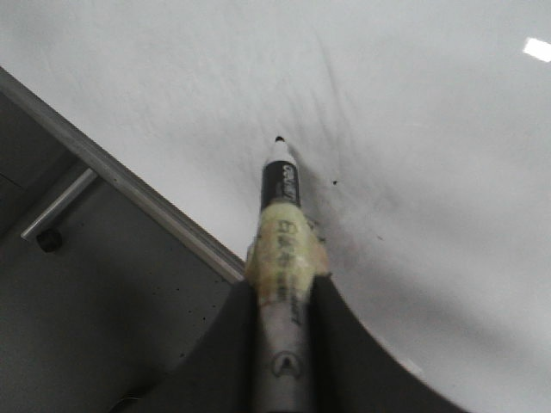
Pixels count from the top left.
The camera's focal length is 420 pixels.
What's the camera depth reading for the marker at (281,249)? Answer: Approximately 4.7 inches.
